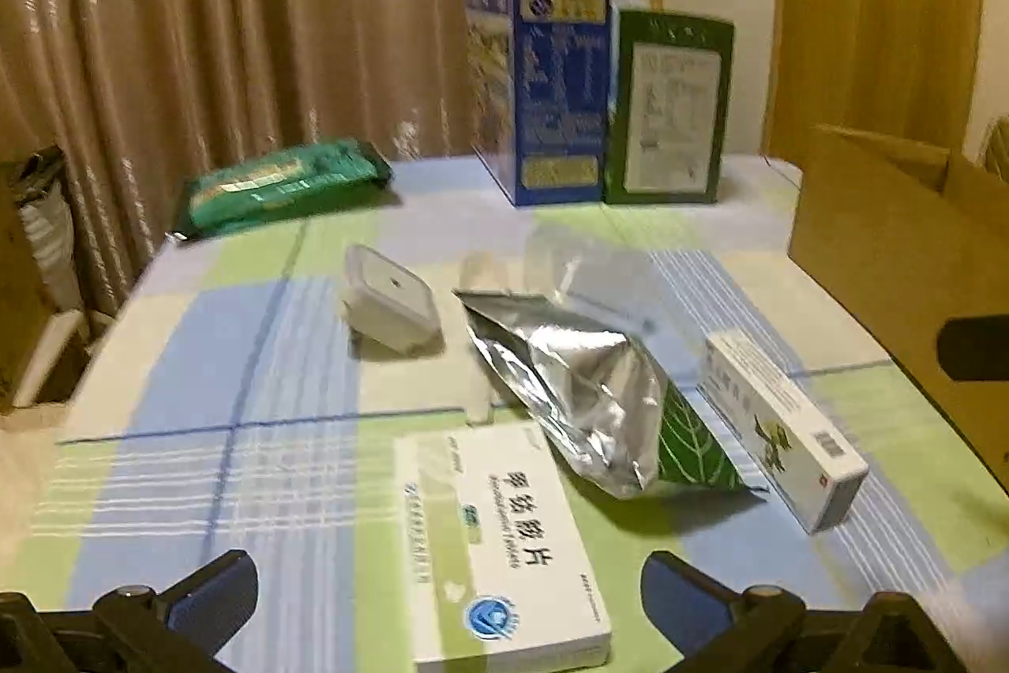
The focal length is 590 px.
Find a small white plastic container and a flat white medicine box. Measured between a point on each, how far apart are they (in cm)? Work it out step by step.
Small white plastic container: pixel (389, 300), depth ~ 34.0 cm
Flat white medicine box: pixel (496, 549), depth ~ 22.4 cm
Offset in the image plane ~ 13.0 cm
Depth offset = 34.0 - 22.4 = 11.6 cm
Distance = sqrt(offset in the image plane**2 + depth offset**2) = sqrt(13.0**2 + 11.6**2) = 17.4 cm
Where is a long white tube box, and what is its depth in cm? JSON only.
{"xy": [784, 426], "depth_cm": 25.5}
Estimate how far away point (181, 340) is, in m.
0.394
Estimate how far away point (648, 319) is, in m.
0.392
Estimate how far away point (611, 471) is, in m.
0.252
